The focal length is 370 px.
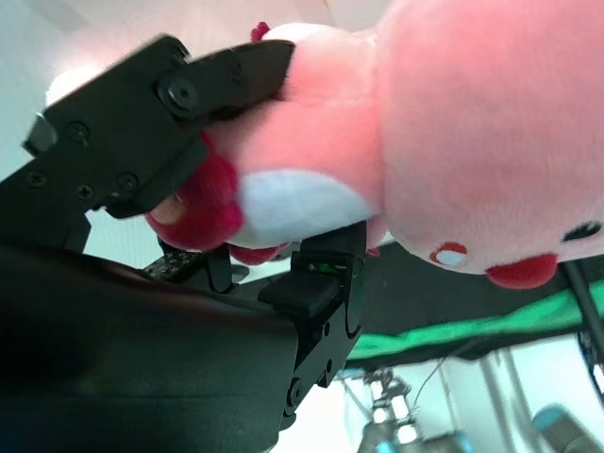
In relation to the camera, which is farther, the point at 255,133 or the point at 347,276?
the point at 347,276

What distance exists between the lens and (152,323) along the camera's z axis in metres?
0.060

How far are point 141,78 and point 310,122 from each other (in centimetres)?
3.9

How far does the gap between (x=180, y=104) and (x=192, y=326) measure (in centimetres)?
4.3

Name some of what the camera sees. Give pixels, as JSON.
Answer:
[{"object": "doll", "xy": [453, 142]}]

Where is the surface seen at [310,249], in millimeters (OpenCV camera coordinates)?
(2, 7, 121)

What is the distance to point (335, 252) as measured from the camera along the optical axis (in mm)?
120

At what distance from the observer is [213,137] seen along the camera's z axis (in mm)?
91

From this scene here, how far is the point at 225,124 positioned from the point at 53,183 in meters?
0.041

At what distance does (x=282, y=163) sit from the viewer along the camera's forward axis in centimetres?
9.0

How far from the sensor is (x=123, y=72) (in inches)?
2.67

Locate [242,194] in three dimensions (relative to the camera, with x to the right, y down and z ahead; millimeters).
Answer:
(-16, -9, 94)

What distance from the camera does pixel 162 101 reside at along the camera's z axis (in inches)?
2.83

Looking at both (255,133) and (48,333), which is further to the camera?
(255,133)

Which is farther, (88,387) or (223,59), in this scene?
(223,59)

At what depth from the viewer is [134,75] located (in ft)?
0.226

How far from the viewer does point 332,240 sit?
119 millimetres
